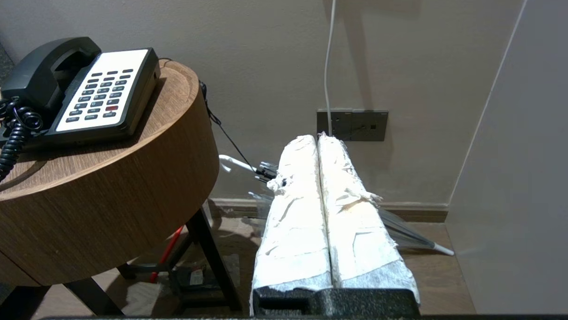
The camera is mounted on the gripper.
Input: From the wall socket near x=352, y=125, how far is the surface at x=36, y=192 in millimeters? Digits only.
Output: 638
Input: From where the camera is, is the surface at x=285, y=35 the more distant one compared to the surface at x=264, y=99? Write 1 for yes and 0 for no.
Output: 0
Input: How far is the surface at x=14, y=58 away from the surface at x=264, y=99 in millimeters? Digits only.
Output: 618
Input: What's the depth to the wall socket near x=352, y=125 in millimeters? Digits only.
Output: 765
